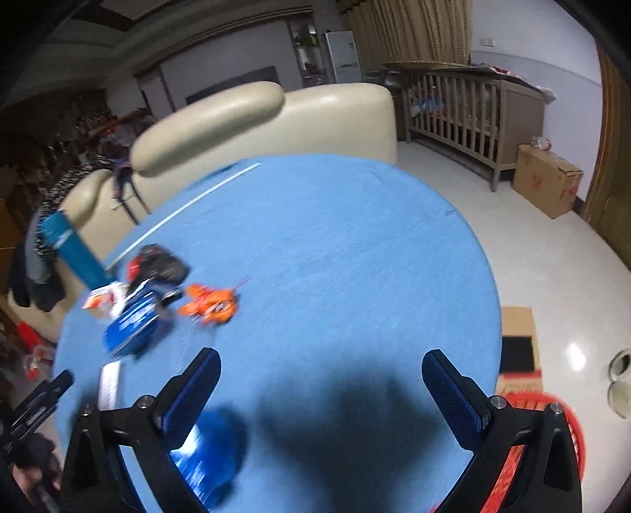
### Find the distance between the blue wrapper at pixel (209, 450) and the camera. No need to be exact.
5 inches

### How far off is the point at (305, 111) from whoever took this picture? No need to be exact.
23 inches

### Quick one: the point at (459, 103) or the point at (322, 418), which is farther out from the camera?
The point at (459, 103)

